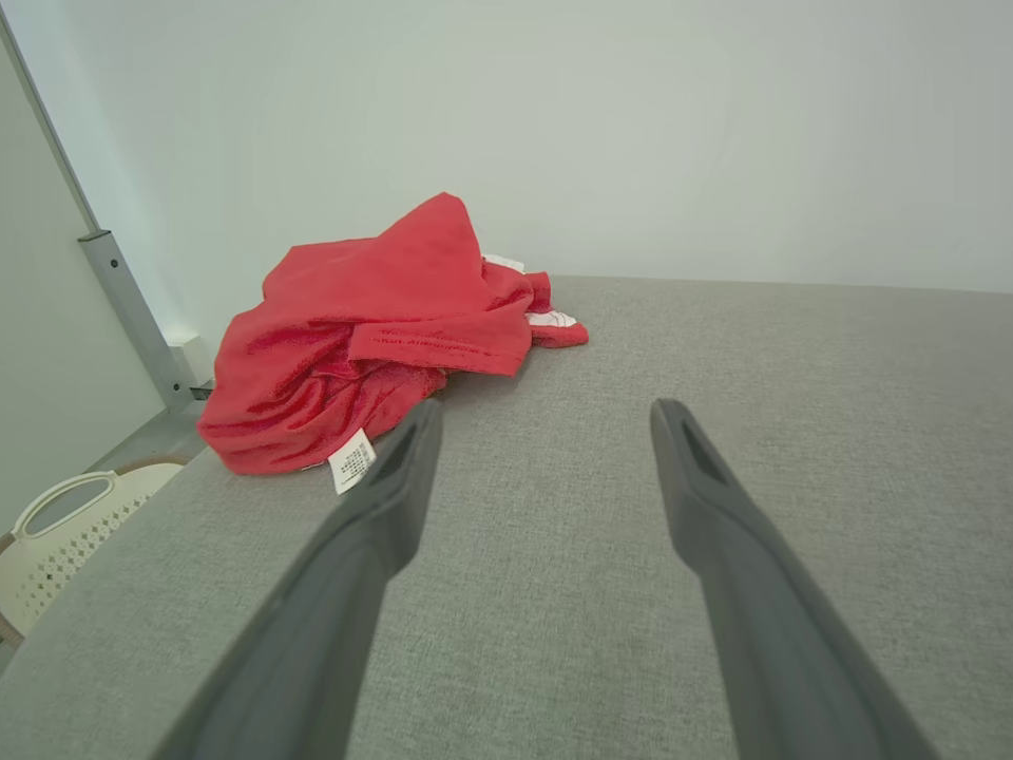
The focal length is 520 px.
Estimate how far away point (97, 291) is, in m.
0.75
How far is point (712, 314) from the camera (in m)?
0.41
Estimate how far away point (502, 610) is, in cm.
21.9
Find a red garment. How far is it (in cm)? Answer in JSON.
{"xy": [390, 309], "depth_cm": 30.2}
